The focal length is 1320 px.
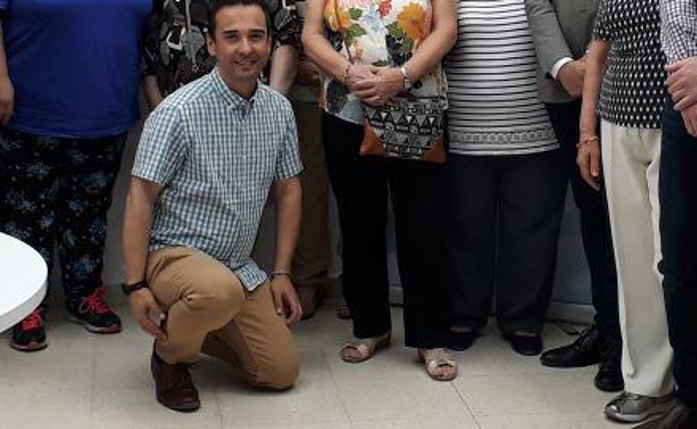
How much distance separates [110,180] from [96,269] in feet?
0.98

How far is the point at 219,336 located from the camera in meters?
3.78

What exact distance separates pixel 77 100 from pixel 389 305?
1.22 meters

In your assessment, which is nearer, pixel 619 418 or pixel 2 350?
pixel 619 418

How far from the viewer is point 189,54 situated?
415cm

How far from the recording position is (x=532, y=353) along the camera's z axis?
4.15 meters

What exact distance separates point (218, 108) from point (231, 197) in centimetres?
25

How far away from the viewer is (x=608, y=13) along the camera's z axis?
3.40 meters

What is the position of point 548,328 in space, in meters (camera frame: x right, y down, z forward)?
(0.68, 0.38, 4.47)

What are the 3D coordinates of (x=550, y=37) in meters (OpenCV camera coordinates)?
(0.59, -0.52, 3.80)

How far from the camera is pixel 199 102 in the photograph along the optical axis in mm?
3601

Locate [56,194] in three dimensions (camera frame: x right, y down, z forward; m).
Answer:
(-0.94, -0.07, 4.30)

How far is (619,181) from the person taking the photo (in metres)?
3.43

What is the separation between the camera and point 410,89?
381cm

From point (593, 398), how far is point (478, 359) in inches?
18.0

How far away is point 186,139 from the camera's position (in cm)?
360

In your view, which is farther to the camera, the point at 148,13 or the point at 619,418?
the point at 148,13

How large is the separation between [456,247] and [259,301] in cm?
74

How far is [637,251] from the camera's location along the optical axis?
347 cm

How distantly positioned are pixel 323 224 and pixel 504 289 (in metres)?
0.74
